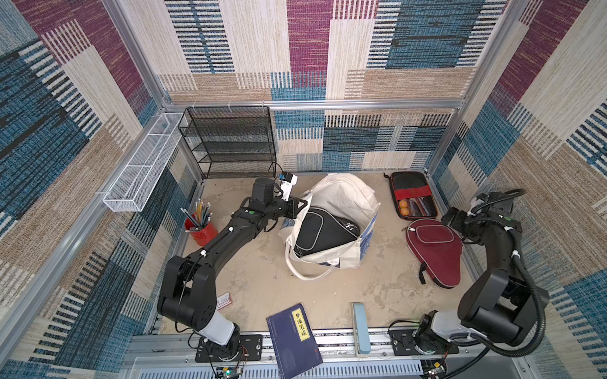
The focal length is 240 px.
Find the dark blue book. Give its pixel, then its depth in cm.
(296, 347), 74.1 cm
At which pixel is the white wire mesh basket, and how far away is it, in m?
(133, 189), 0.720 m
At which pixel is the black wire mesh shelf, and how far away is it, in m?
(223, 142), 1.113 m
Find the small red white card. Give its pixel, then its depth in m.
(227, 300), 0.835 m
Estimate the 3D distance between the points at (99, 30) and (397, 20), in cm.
87.0
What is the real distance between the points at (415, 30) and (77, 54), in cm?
95.8
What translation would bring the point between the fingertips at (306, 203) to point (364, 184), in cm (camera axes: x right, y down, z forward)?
20.4, -6.8, 0.7
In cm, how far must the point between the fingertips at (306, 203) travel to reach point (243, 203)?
23.9
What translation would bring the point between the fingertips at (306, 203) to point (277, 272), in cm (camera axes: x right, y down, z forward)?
-11.0, 26.2, 6.6
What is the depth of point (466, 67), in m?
0.87
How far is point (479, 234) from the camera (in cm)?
61.1
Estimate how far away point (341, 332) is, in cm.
78.9
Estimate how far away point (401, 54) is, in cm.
83.0
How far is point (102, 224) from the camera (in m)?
0.67
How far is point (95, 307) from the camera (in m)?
0.64
